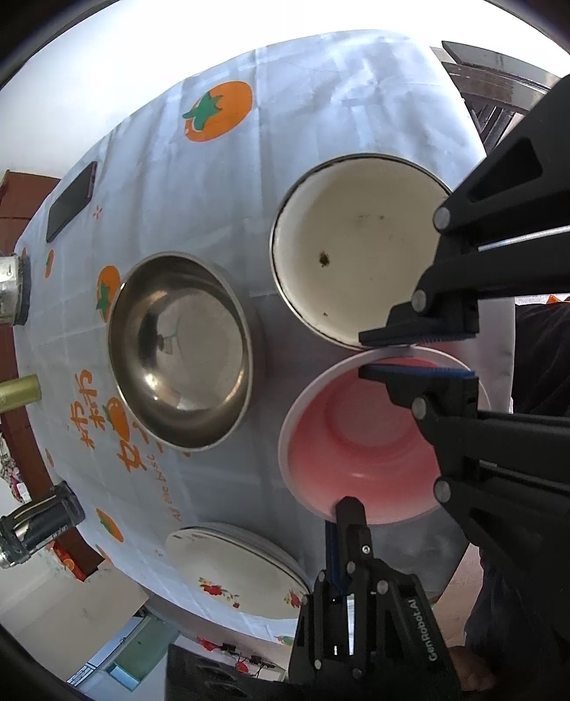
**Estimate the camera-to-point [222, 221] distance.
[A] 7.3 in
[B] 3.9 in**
[A] 7.3 in

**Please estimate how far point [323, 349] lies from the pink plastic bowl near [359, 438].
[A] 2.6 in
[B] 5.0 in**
[A] 2.6 in

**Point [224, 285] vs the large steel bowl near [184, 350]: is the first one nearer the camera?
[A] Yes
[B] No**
[A] Yes

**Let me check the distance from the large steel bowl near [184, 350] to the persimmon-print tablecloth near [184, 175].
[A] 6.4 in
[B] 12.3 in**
[A] 6.4 in

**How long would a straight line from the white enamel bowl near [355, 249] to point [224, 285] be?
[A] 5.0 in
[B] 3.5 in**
[B] 3.5 in

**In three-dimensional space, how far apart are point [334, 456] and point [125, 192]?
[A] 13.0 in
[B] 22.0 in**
[A] 13.0 in

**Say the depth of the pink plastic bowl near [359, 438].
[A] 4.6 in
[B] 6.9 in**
[B] 6.9 in

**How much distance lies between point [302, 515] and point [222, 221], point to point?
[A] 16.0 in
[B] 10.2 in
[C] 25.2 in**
[B] 10.2 in

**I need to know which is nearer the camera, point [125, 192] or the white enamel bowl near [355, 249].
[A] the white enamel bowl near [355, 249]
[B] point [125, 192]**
[A] the white enamel bowl near [355, 249]

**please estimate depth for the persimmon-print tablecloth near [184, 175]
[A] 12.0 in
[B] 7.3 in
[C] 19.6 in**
[B] 7.3 in

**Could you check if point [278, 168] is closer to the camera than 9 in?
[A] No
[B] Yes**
[B] Yes

